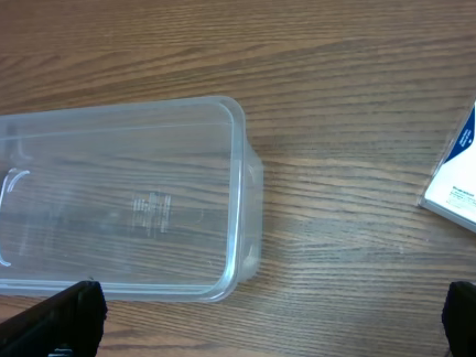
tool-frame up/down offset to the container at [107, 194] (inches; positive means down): 4.0
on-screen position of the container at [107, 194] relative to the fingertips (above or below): above
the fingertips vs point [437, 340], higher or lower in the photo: higher
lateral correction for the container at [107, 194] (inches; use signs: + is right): -6.5
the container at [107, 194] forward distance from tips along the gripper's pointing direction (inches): 9.6
